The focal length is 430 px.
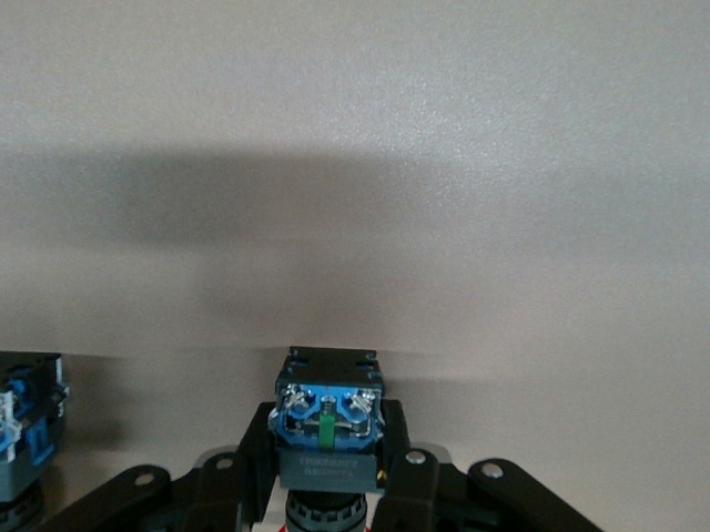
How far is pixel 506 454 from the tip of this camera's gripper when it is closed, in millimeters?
72

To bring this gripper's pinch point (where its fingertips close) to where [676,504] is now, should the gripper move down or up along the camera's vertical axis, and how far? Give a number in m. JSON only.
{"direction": "down", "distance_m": 0.040}

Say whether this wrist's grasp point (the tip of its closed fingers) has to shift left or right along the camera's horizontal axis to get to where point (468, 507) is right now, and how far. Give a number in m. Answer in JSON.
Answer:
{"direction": "right", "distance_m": 0.038}

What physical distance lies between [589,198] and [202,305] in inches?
5.48

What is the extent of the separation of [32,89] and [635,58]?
190 millimetres

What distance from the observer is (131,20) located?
128mm

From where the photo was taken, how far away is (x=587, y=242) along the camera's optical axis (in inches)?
5.91

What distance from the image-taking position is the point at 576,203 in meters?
0.147

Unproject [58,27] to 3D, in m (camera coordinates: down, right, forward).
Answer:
(-0.072, -0.090, 0.128)

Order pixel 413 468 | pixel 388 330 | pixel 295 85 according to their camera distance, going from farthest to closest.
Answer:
pixel 388 330 > pixel 295 85 > pixel 413 468

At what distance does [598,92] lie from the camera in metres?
0.138

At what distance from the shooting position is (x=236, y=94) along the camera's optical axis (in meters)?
0.134

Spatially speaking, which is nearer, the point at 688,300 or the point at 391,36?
the point at 391,36

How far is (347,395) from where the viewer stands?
0.135m

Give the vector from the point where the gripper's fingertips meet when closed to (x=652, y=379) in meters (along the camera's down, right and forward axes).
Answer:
(-0.016, 0.125, 0.000)

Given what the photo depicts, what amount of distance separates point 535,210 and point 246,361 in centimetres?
11.5

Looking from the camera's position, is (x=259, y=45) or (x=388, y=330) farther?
(x=388, y=330)

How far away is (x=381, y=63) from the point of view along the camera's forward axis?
134mm

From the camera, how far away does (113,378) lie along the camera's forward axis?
6.13 inches

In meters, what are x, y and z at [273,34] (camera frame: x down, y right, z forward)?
(-0.071, -0.026, 0.130)

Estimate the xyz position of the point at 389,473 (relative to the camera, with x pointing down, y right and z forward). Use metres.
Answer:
(0.054, 0.008, 0.111)

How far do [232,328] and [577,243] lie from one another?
4.94 inches

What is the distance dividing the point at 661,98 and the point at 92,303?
20.4 cm

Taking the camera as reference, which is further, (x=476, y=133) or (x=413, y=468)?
(x=476, y=133)

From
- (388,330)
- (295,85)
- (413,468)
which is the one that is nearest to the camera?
(413,468)

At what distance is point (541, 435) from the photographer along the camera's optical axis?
168 millimetres

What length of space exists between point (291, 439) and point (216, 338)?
4.5 cm
